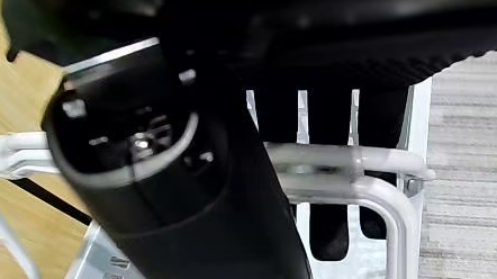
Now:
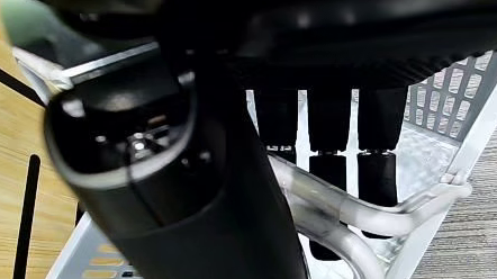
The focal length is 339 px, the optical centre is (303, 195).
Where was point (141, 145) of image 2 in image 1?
moved
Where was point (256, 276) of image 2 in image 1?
on the gripper
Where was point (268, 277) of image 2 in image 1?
on the gripper
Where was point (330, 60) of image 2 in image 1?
on the gripper
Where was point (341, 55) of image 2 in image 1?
on the gripper
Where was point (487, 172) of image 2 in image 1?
out of view
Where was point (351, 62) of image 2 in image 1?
on the gripper
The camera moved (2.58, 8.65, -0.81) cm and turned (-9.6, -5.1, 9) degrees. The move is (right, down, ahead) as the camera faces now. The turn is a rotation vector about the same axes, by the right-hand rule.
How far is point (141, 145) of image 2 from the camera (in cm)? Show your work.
In image 1: it moved, so can't triangulate
Depth ≈ 5.3 cm
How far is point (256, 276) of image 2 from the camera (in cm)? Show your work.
In image 1: it moves with the camera, so can't triangulate
Depth ≈ 7.0 cm
